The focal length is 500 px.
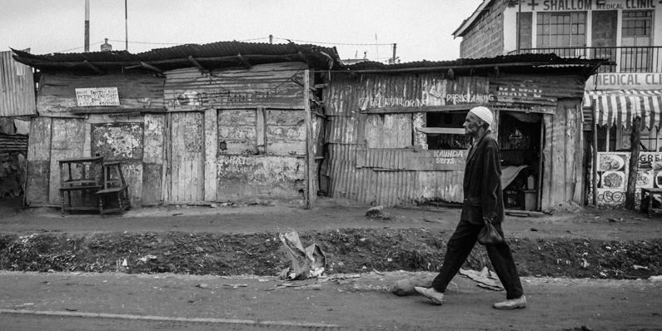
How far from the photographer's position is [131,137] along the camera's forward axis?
1252cm

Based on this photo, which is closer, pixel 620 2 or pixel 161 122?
pixel 161 122

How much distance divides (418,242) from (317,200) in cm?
443

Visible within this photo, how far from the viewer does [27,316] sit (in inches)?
199

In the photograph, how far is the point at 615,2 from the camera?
1565 cm

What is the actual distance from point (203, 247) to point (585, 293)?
219 inches

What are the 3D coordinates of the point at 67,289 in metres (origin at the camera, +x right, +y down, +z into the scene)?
(-3.28, 1.54, 6.28)

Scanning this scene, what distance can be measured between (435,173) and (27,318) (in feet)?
30.6

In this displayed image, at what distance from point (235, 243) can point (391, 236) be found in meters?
2.63

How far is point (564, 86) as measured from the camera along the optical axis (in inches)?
472

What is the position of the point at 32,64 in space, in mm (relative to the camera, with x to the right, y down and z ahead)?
(-7175, -2428, 12109)

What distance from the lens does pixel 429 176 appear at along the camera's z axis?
40.6ft

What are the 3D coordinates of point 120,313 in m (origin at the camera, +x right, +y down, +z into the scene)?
(-2.11, 1.49, 5.06)

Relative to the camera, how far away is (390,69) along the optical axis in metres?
12.2

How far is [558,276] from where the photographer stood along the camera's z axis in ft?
25.8

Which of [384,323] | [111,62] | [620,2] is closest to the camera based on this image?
[384,323]

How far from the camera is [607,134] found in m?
13.0

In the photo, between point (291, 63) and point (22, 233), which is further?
point (291, 63)

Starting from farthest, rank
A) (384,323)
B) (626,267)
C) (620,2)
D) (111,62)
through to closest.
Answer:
(620,2) → (111,62) → (626,267) → (384,323)

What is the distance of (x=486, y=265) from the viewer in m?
8.04

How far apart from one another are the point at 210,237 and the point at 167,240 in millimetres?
697

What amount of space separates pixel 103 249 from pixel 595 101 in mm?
11943

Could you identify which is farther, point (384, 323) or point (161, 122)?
point (161, 122)
